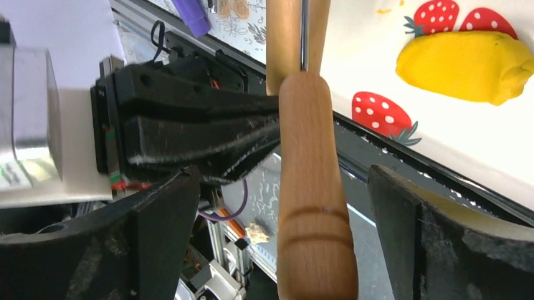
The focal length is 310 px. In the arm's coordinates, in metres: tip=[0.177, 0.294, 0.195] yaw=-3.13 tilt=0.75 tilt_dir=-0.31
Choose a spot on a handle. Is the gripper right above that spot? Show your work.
Handle: pixel (312, 192)
Spot straight below the gripper: (429, 51)
Error right in the picture ≈ 0.025 m, after correcting for the viewing angle (in raw pixels, the point is left of the landing spot)
Error up in the picture ≈ 0.013 m, after correcting for the viewing angle (in raw pixels, the point is below the landing spot)
Picture right, in the arm's axes = (cos(yaw), sin(yaw)) = (cos(-3.13), sin(-3.13)) = (-1.000, -0.012)
Picture up, in the arm's axes = (-sin(yaw), cos(yaw)) = (0.012, -1.000)
Move = error right × picture right + error up × picture up = 0.025 × (-1.000, -0.012) + 0.013 × (0.012, -1.000) = (-0.025, -0.013) m
Target = tip + move = (0.177, 0.294) + (-0.025, -0.013) = (0.152, 0.281) m
Distance to move = √((-0.025)² + (-0.013)²) = 0.028 m
Lined up (within 0.02 m)? 0.028 ≥ 0.02, so no
